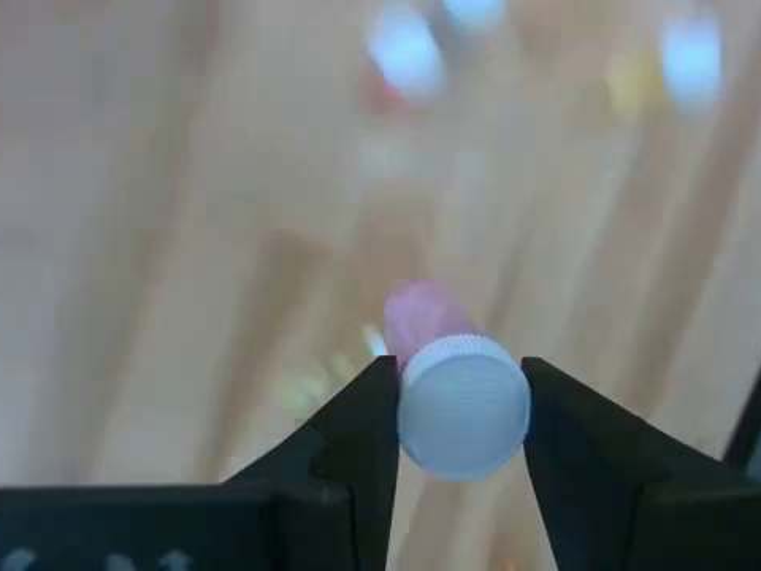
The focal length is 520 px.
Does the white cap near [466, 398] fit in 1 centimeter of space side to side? no
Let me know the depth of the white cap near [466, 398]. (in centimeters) The white cap near [466, 398] sits about 8.8 centimeters away.
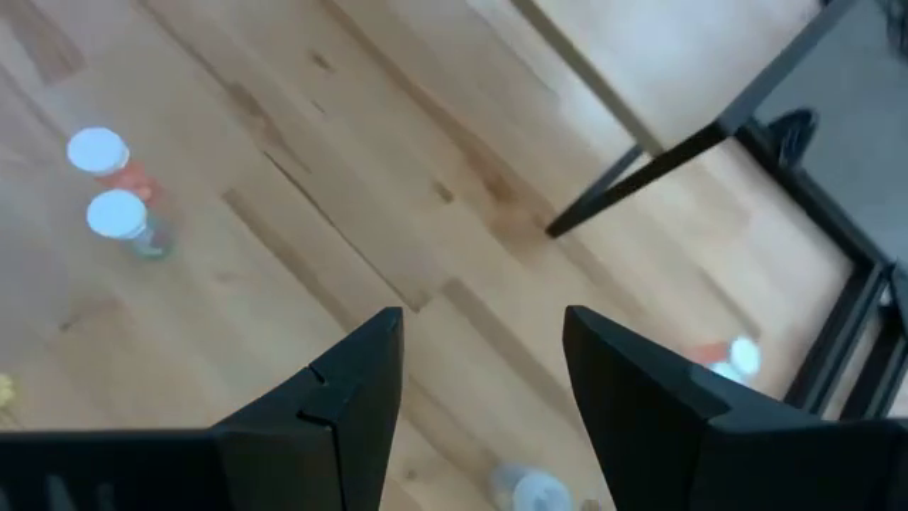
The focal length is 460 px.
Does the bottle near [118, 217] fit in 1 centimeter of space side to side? no
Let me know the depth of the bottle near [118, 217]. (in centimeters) The bottle near [118, 217] sits about 24.4 centimeters away.
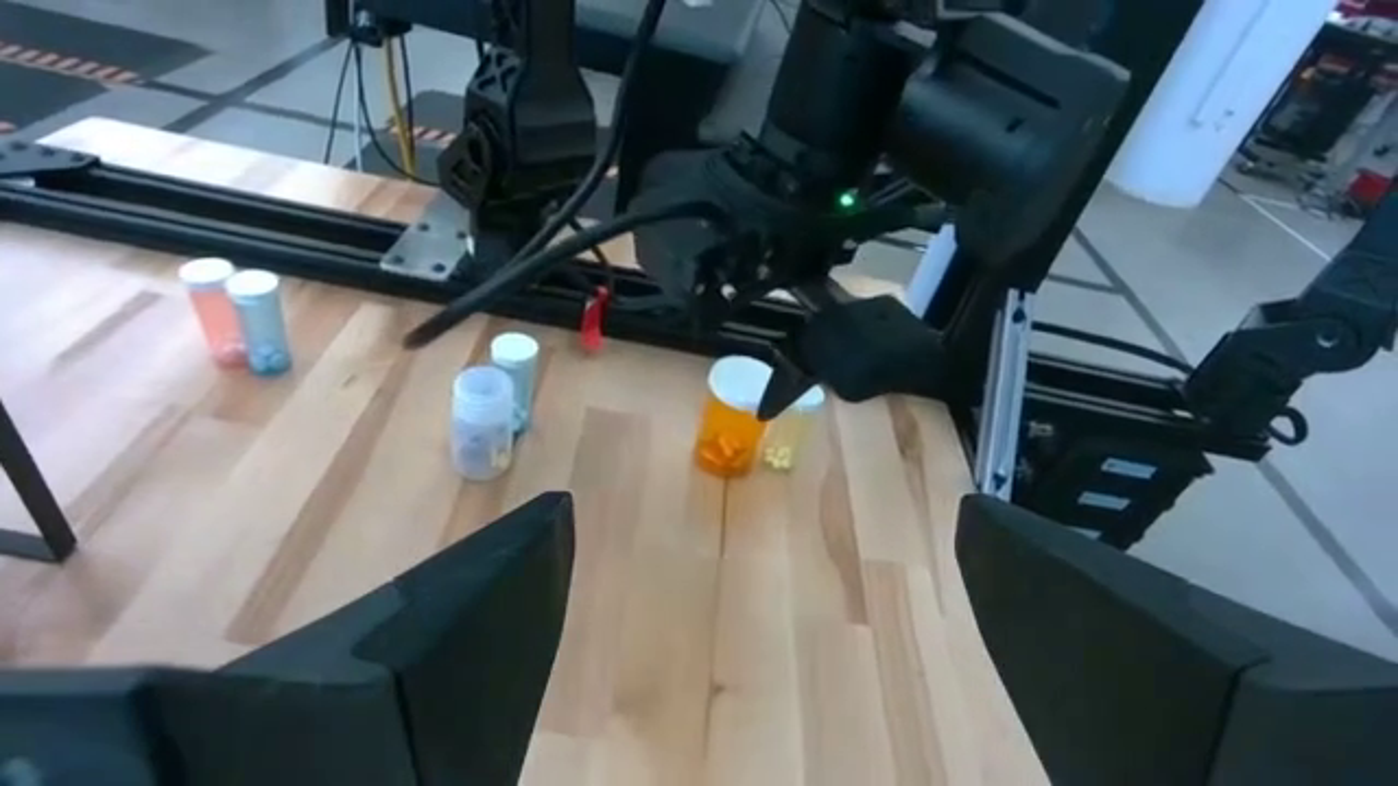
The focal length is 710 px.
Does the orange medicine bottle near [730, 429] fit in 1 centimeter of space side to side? no
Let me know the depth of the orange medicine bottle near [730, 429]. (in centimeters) The orange medicine bottle near [730, 429] sits about 42.4 centimeters away.
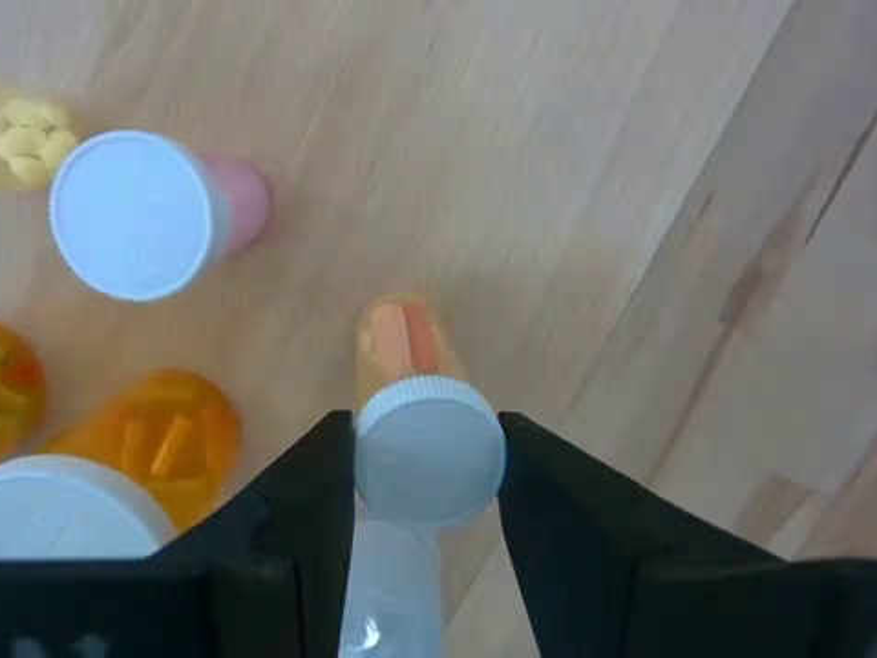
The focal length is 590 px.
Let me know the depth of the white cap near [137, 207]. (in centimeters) The white cap near [137, 207] sits about 9.1 centimeters away.
